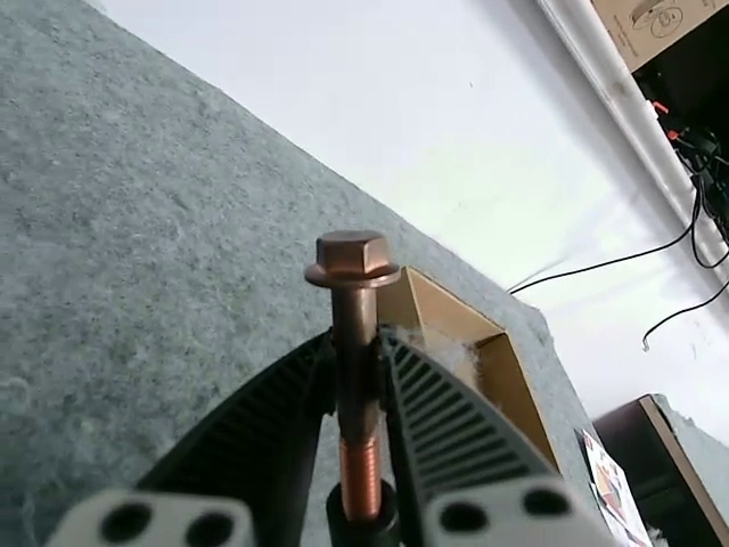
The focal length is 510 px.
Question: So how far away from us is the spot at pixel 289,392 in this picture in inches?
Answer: From the lens, the spot at pixel 289,392 is about 4.3 inches away.

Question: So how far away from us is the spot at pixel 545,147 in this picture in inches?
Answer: From the lens, the spot at pixel 545,147 is about 23.0 inches away.

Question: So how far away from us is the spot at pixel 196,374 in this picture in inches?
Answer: From the lens, the spot at pixel 196,374 is about 9.7 inches away.

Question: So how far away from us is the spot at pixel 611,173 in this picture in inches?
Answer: From the lens, the spot at pixel 611,173 is about 25.2 inches away.

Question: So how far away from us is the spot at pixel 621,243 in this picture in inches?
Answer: From the lens, the spot at pixel 621,243 is about 29.6 inches away.

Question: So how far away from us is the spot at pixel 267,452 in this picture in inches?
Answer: From the lens, the spot at pixel 267,452 is about 3.6 inches away.

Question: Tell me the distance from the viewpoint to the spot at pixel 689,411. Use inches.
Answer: Judging by eye, the spot at pixel 689,411 is 50.0 inches from the camera.

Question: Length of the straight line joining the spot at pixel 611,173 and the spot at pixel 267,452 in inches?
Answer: Going straight from the spot at pixel 611,173 to the spot at pixel 267,452 covers 25.8 inches.

